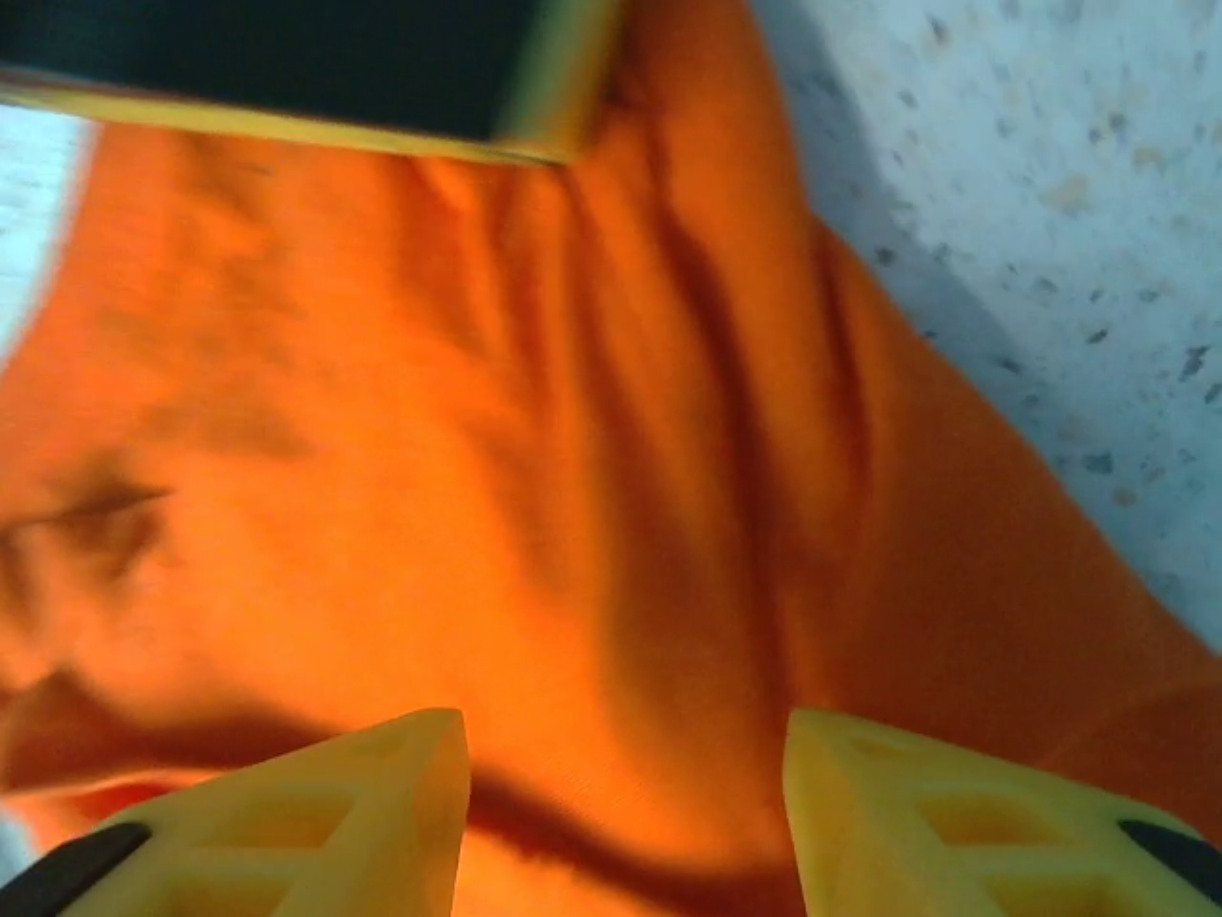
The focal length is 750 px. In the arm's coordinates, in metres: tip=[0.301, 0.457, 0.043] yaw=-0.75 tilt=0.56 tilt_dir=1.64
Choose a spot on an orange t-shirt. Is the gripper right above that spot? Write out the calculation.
Orange t-shirt: at (583, 457)
Where the gripper would land: (660, 707)
Offset right in the picture ≈ -0.009 m
Offset up in the picture ≈ 0.035 m
Picture right, in the arm's axes = (cos(yaw), sin(yaw)) = (cos(-0.75), sin(-0.75)) = (0.732, -0.682)
Picture up, in the arm's axes = (-sin(yaw), cos(yaw)) = (0.682, 0.732)
Move = offset right × picture right + offset up × picture up = -0.009 × (0.732, -0.682) + 0.035 × (0.682, 0.732) = (0.017, 0.032) m
Goal = tip + move = (0.301, 0.457) + (0.017, 0.032) = (0.318, 0.489) m
Distance to move = √(0.017² + 0.032²) = 0.036 m
Lined up (within 0.02 m)? 0.036 ≥ 0.02, so no
